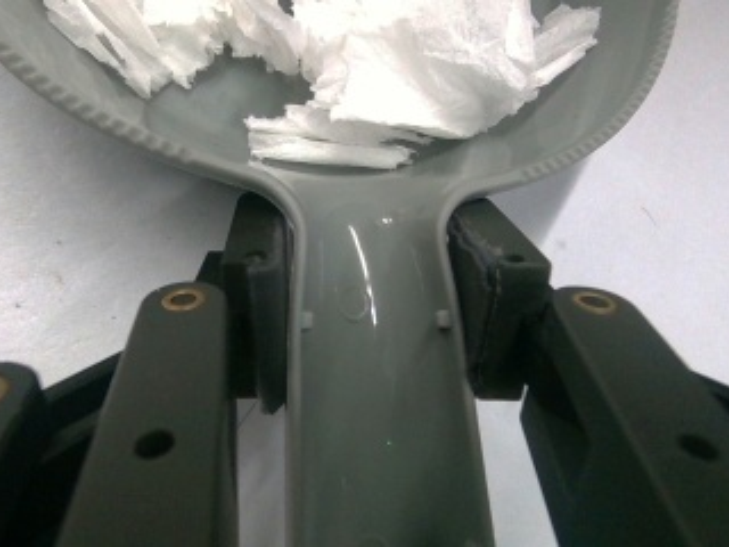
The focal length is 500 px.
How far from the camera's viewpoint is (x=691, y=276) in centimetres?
14.6

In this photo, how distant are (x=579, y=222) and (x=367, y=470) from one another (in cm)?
9.7

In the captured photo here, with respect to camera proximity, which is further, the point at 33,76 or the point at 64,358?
the point at 64,358

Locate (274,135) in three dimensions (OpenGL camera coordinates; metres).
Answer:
(-0.020, 0.030, -0.107)

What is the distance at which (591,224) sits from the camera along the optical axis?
14.1cm

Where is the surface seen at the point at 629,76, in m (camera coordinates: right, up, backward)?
(0.057, 0.043, -0.111)

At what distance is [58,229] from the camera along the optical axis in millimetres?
103

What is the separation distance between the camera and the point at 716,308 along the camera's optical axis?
0.479 feet

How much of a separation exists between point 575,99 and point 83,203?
115mm

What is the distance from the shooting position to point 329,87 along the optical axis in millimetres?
104

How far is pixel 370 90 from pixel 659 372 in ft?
0.239

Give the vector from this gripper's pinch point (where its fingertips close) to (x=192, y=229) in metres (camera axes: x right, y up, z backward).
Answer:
(-0.036, 0.006, -0.003)

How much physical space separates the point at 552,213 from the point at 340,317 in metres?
0.080

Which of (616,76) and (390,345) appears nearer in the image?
(390,345)

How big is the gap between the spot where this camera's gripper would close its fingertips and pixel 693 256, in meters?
0.106

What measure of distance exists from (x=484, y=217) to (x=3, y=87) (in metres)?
0.110

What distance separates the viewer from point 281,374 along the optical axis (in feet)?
0.269

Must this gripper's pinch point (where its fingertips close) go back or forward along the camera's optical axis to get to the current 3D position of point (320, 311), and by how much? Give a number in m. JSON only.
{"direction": "back", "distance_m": 0.021}

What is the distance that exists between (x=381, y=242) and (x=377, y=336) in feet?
0.061

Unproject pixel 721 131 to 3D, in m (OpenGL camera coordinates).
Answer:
(0.112, 0.045, -0.163)

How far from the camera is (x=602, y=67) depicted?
11.9 centimetres

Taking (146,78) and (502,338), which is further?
(146,78)

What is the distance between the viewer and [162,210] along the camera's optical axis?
11.0cm

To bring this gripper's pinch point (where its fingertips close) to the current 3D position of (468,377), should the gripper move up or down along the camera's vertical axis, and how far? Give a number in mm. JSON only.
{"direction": "down", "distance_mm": 22}

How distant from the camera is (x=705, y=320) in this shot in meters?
0.144
